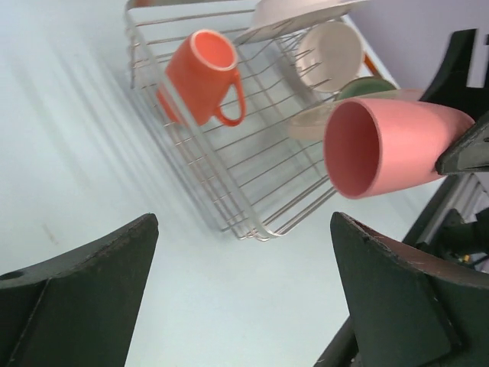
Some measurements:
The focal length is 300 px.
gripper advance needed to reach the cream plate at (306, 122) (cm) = 24.6
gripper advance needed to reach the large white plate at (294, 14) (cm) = 33.7
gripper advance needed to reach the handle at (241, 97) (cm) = 24.0
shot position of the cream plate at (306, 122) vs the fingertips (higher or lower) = higher
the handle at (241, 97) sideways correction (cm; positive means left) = 0.4
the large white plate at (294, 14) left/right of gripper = right
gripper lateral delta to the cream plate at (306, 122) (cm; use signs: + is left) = -8.4
